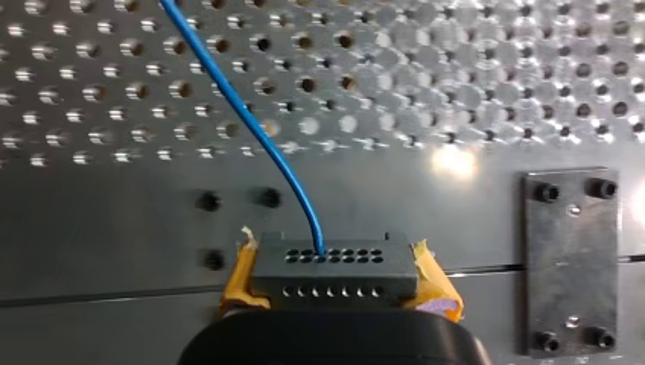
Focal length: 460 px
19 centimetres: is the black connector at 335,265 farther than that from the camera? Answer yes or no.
no

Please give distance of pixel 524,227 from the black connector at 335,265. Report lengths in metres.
0.160 metres

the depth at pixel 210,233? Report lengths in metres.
0.229 metres

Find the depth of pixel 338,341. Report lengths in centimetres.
7.6 centimetres

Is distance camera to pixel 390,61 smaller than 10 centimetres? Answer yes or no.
no

